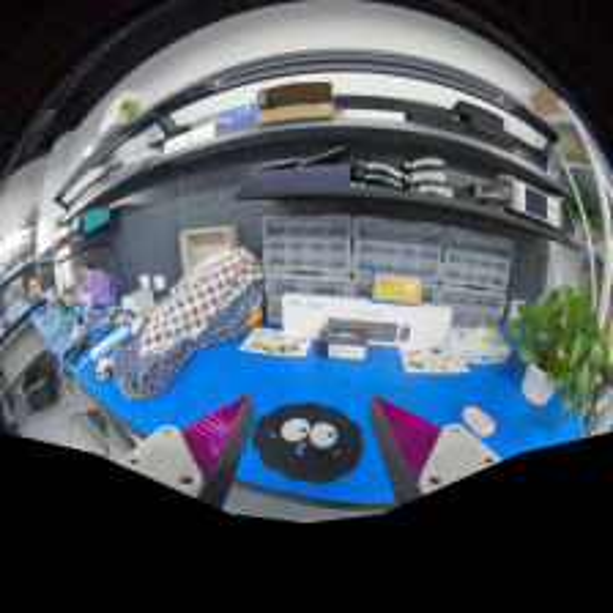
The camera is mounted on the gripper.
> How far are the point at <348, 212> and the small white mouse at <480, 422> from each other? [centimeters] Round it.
78
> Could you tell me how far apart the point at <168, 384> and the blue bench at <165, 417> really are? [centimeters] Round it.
11
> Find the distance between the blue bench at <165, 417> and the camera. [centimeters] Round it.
43
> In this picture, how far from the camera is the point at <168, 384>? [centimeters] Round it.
52
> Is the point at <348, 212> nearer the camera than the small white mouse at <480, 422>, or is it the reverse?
small white mouse at <480, 422>
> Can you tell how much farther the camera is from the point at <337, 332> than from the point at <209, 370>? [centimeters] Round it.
10
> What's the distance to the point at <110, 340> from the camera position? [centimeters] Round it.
67
